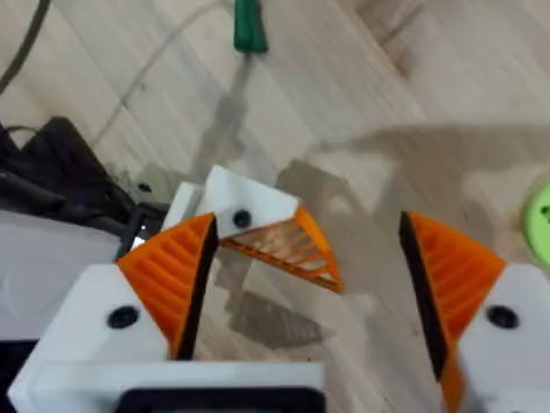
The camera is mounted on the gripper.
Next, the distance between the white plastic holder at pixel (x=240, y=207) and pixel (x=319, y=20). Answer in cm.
21.8cm
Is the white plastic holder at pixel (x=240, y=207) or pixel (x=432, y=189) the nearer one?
the white plastic holder at pixel (x=240, y=207)
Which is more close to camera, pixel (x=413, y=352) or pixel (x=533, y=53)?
pixel (x=533, y=53)
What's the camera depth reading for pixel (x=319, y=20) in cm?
36.3cm
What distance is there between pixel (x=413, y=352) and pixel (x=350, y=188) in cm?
16.7cm
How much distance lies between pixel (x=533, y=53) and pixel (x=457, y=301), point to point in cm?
29.1cm
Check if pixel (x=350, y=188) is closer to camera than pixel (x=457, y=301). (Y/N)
N
